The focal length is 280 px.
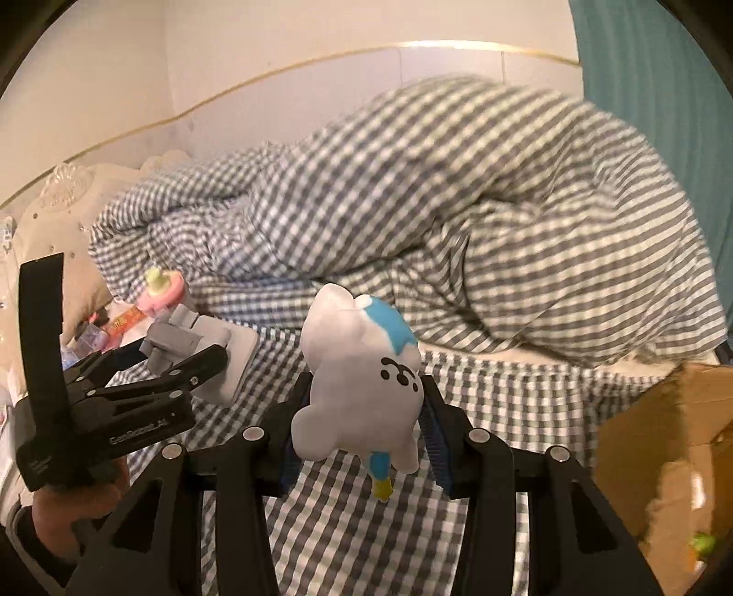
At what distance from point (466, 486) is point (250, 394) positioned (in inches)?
13.38

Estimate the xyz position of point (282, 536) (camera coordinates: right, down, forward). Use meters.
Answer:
(-0.080, 0.217, 0.194)

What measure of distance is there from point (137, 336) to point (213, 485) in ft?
2.028

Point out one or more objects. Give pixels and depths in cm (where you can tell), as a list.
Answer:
- matching checked sheet (504, 390): 29.8 cm
- plush toy (358, 385): 9.3 cm
- cardboard box (664, 440)

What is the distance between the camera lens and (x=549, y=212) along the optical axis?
24.7 cm

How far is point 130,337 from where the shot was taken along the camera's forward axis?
473mm

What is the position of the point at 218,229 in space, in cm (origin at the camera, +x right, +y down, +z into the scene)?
(-23.0, -12.1, 38.5)

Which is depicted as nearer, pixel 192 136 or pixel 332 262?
pixel 332 262

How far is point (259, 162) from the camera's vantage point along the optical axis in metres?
0.466

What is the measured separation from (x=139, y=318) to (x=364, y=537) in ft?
2.210

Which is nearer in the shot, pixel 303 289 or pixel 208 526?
pixel 208 526

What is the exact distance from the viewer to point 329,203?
30.2 cm

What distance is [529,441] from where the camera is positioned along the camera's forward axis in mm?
241

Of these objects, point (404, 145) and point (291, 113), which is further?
point (291, 113)

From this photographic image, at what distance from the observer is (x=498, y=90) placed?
0.718ft

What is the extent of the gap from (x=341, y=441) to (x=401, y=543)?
19.1cm

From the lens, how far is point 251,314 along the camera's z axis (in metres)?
0.430

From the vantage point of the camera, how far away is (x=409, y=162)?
25.3 centimetres
